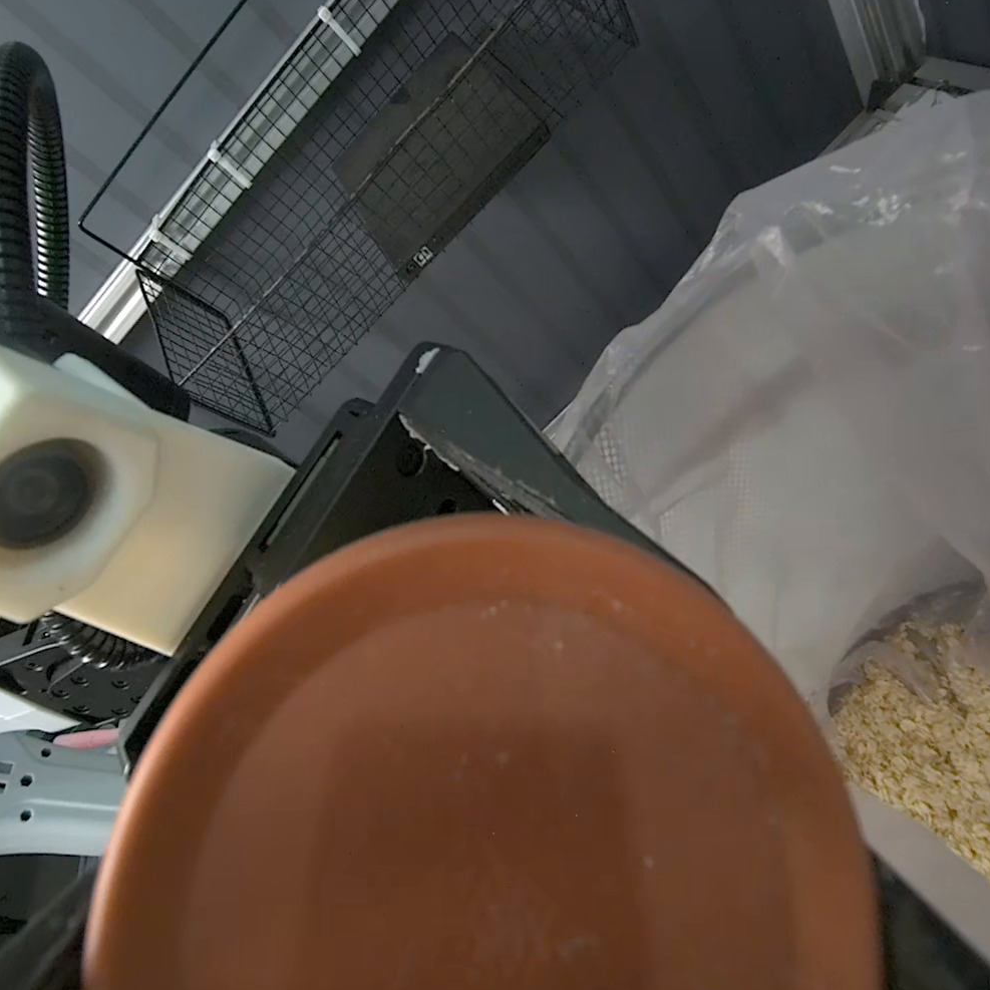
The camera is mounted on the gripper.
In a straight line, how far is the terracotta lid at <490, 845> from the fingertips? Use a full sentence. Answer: The separation between the fingertips and the terracotta lid at <490, 845> measures 3.2 cm.
